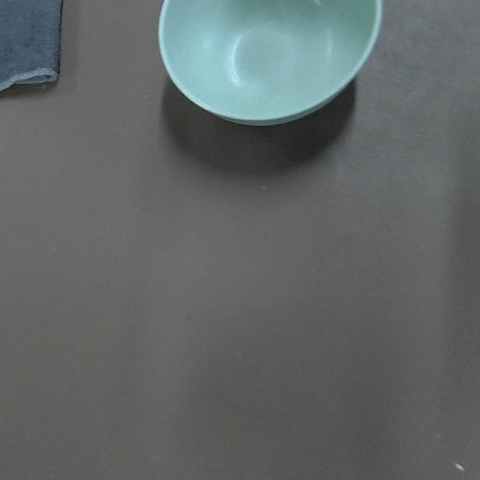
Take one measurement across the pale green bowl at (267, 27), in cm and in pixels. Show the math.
Physical size ≈ 13.5 cm
Opposite edges: (159, 31), (378, 31)
Size in pixels = 378 - 159 = 219 px
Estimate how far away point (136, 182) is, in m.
0.381
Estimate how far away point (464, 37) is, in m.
0.336
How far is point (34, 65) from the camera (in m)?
0.408
